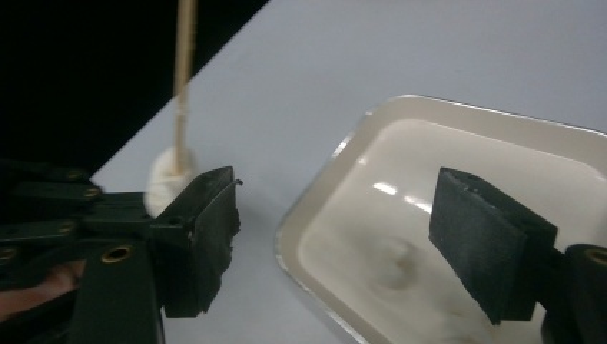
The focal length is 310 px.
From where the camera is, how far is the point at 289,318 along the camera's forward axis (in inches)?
7.41

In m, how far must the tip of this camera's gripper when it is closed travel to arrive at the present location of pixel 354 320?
0.095

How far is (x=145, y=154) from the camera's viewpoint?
39.4 centimetres

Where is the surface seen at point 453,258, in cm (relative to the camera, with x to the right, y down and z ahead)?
(4.5, 2.6, 9.4)

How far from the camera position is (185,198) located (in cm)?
8.1

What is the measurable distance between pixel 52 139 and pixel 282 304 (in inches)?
32.25

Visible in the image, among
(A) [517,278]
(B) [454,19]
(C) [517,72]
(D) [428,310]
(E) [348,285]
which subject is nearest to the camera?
(A) [517,278]

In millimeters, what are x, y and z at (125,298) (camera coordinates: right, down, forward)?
(-30, 22, 53)

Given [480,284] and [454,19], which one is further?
[454,19]

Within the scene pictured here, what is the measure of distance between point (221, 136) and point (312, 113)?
11.0 centimetres

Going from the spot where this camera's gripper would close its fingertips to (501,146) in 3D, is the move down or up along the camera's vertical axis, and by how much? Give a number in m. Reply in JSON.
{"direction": "up", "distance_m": 0.022}

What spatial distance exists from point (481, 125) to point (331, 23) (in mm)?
241

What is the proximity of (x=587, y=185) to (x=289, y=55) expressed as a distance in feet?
0.992

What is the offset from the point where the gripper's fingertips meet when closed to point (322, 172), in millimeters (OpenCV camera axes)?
(5, -6, 105)

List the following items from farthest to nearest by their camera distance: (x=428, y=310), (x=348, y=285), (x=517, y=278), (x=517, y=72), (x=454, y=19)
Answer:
1. (x=454, y=19)
2. (x=517, y=72)
3. (x=348, y=285)
4. (x=428, y=310)
5. (x=517, y=278)

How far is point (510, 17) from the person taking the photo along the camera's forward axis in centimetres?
24.6

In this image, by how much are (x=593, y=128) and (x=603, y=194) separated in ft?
0.144

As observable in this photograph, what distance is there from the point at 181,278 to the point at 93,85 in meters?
0.817

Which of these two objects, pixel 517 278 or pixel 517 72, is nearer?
pixel 517 278

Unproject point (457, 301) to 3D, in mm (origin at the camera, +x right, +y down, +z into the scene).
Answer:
(76, 64, 153)

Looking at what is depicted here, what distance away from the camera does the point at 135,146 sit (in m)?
0.417

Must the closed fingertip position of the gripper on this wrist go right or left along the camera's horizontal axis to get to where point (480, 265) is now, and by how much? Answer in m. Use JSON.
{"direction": "right", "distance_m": 0.037}

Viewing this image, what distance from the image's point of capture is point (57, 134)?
0.739 m

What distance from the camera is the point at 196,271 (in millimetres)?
71

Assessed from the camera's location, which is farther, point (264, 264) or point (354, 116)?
point (354, 116)

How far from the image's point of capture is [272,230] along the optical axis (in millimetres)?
233

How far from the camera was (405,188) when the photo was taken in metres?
0.201
